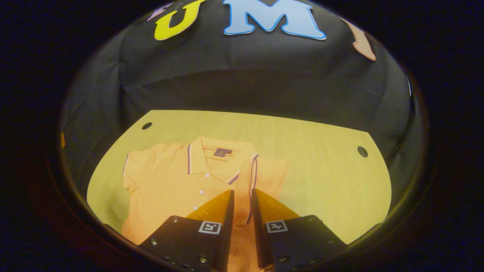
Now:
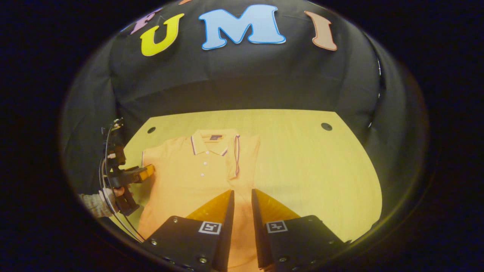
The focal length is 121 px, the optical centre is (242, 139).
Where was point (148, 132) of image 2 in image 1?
[143, 128]
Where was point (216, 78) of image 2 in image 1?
[235, 69]
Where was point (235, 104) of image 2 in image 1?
[256, 106]
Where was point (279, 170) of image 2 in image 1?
hidden
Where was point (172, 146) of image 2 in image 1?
[163, 153]
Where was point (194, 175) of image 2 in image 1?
[184, 206]
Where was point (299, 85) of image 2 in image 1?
[338, 94]
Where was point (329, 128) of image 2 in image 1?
[365, 154]
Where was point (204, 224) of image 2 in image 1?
on the gripper
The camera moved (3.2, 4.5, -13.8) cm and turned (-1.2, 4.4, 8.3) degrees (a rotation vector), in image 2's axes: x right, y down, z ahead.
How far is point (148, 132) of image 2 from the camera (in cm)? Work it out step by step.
Same point in image 1: (143, 128)
Lens distortion: too large to triangulate
Depth ≈ 51.8 cm
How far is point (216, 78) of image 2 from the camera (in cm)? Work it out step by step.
Same point in image 1: (235, 69)
Lens distortion: too large to triangulate
Depth ≈ 48.6 cm
